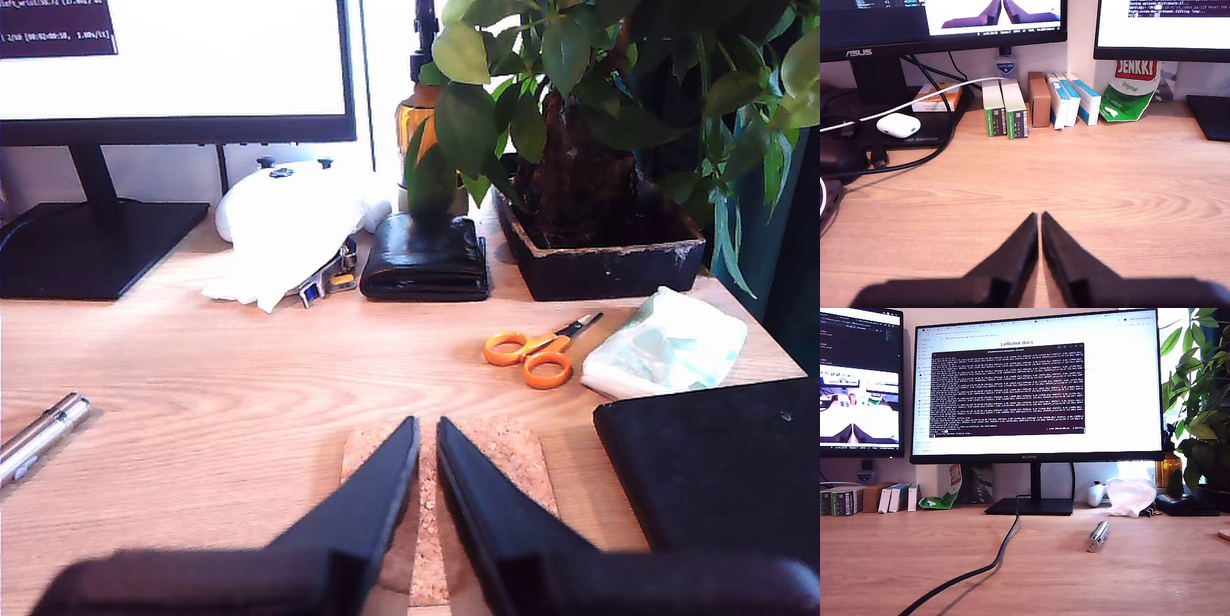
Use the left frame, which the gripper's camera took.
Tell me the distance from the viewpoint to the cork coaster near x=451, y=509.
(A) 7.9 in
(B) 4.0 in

(B)

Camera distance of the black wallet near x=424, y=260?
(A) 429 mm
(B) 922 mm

(A)

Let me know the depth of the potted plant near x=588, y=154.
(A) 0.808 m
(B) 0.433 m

(B)

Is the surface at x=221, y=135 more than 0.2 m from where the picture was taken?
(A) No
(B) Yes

(B)

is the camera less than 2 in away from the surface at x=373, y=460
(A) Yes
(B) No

(B)

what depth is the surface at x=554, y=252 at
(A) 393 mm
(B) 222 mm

(A)

